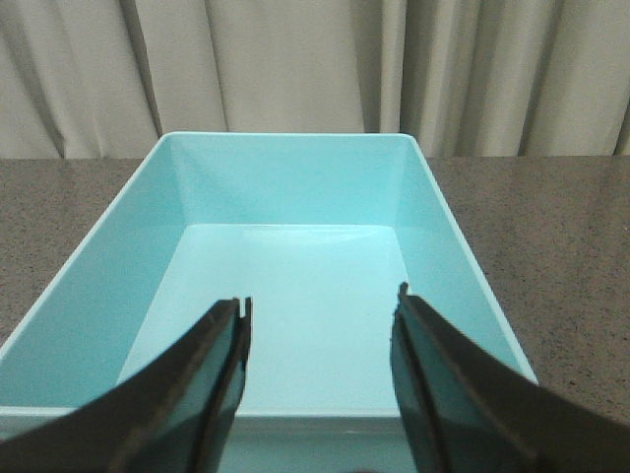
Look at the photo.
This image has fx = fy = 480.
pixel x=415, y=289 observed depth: 396 millimeters
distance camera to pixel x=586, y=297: 412 millimeters
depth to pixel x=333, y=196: 484 millimeters
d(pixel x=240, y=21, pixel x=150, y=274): 337 millimeters
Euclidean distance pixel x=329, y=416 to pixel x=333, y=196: 307 millimeters
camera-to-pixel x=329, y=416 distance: 194 millimeters
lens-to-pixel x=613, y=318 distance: 389 millimeters
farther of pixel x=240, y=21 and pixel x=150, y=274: pixel x=240, y=21
